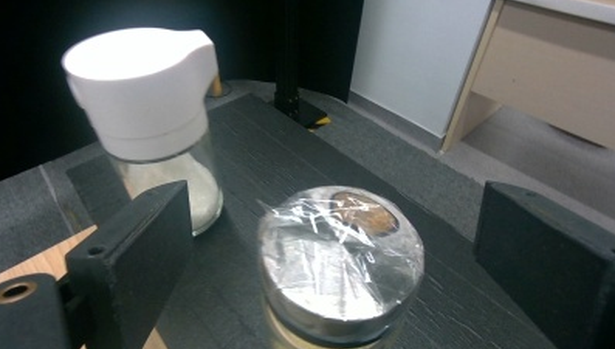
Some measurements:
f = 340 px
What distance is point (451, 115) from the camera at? The estimated depth of point (451, 115) from the camera is 152.9 cm.
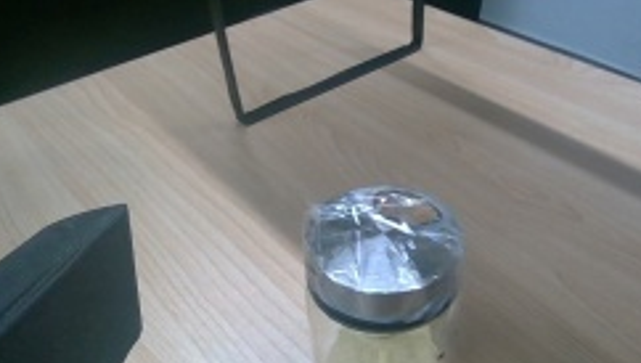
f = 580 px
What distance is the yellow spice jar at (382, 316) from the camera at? The estimated depth of the yellow spice jar at (382, 316) from the camera is 22.0 cm.
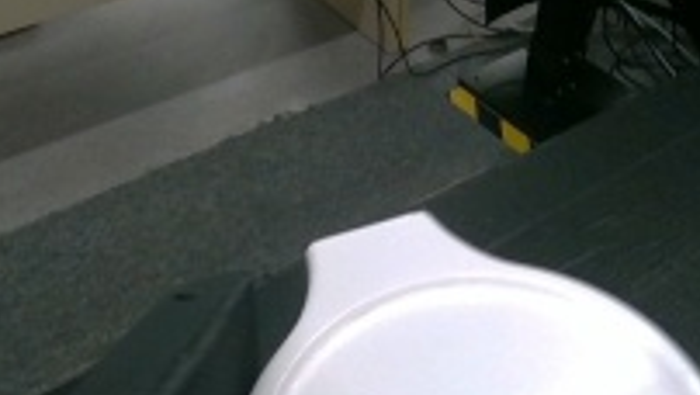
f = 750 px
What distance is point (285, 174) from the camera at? The estimated depth of point (285, 174) from the camera is 170.9 cm.
